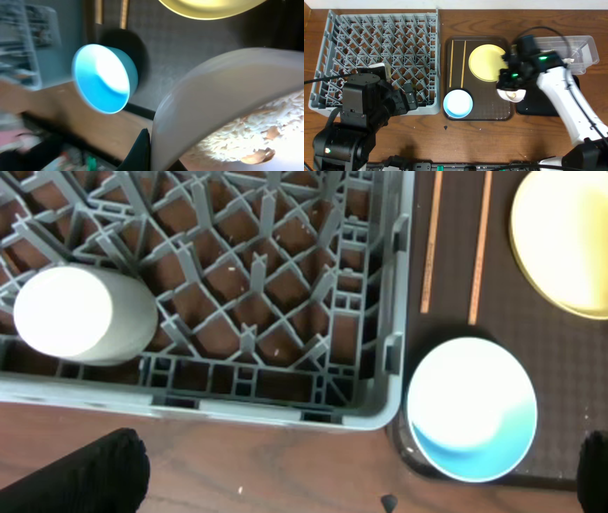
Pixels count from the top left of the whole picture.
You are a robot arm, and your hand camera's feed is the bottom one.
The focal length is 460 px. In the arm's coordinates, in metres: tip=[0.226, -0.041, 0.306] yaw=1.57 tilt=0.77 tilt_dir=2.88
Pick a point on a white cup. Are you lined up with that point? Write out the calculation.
White cup: at (66, 314)
Going straight down, the gripper lands at: (265, 433)
Gap right in the image ≈ -0.133 m
Gap up in the image ≈ 0.071 m
Image right, in the arm's axes = (cos(yaw), sin(yaw)) = (cos(1.57), sin(1.57)) = (0.001, 1.000)
Image up, in the arm's axes = (-sin(yaw), cos(yaw)) = (-1.000, 0.001)
Move = gap right * image right + gap up * image up = -0.133 * (0.001, 1.000) + 0.071 * (-1.000, 0.001) = (-0.071, -0.133) m
New position = tip + move = (0.226, -0.041) + (-0.071, -0.133) = (0.155, -0.174) m
Distance to move = sqrt((-0.071)^2 + (-0.133)^2) = 0.151 m
Lined up (within 0.02 m)? 0.151 >= 0.02, so no
